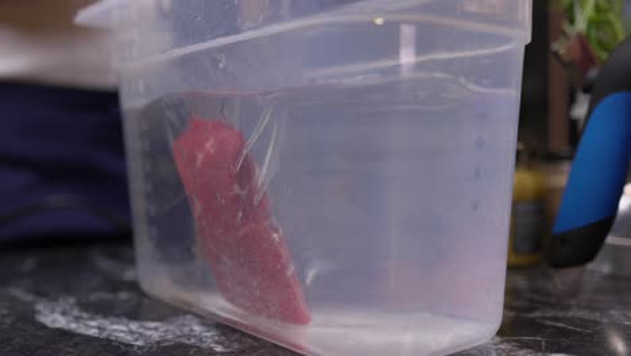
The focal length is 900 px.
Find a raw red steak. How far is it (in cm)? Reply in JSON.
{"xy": [237, 224], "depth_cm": 59.2}
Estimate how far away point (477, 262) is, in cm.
56.3
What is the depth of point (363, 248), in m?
0.532
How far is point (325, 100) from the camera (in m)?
0.538
